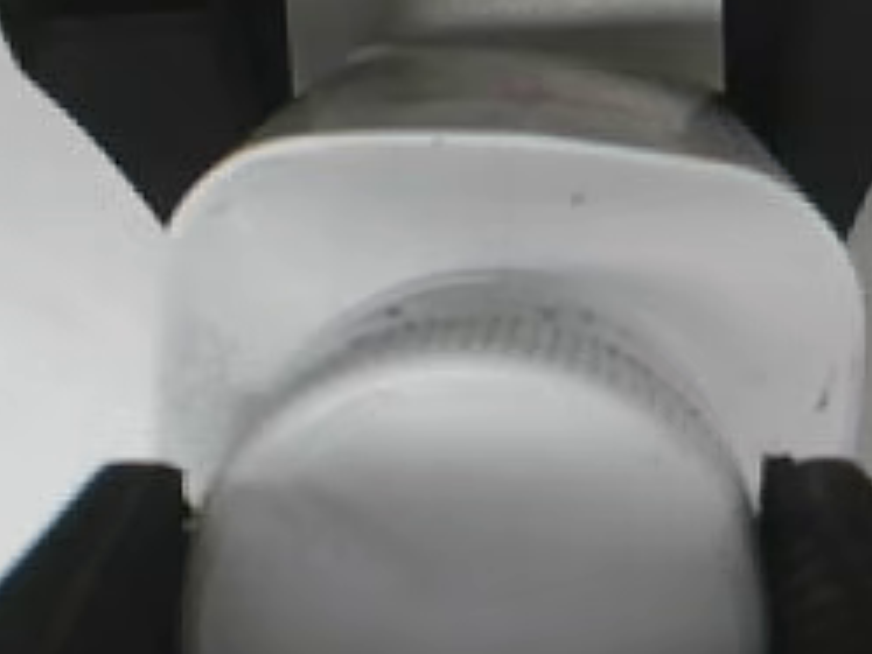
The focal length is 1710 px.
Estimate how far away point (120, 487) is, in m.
0.112
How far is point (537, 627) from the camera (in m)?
0.109
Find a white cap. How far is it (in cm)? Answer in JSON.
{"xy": [474, 652], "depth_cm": 10.9}
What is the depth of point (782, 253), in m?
0.136
